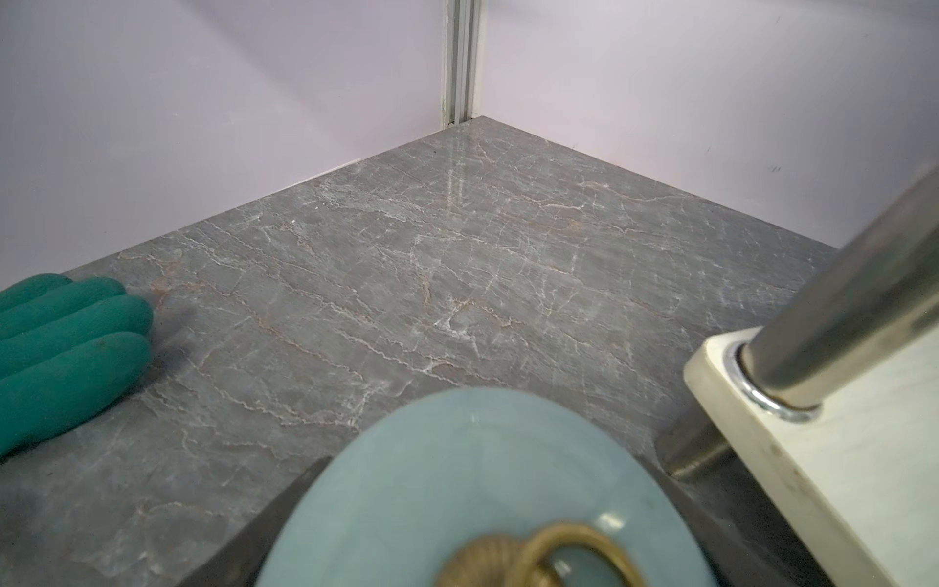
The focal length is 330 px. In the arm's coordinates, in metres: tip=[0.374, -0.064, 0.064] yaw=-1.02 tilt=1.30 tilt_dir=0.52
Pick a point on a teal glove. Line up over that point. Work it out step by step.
Teal glove: at (96, 341)
Where the gripper would land: (456, 531)
Offset right in the image ≈ -0.166 m
Offset up in the image ≈ 0.057 m
Image right, in the arm's axes = (cos(yaw), sin(yaw)) = (cos(-1.02), sin(-1.02)) = (0.523, -0.852)
Image up, in the arm's axes = (-sin(yaw), cos(yaw)) = (0.852, 0.523)
Move = offset right × image right + offset up × image up = -0.166 × (0.523, -0.852) + 0.057 × (0.852, 0.523) = (-0.038, 0.171) m
Target = tip + move = (0.374, -0.064) + (-0.038, 0.171) = (0.336, 0.107) m
Length of the move = √((-0.038)² + 0.171²) = 0.175 m
Lined up before the move (within 0.02 m)? 0.175 ≥ 0.02, so no
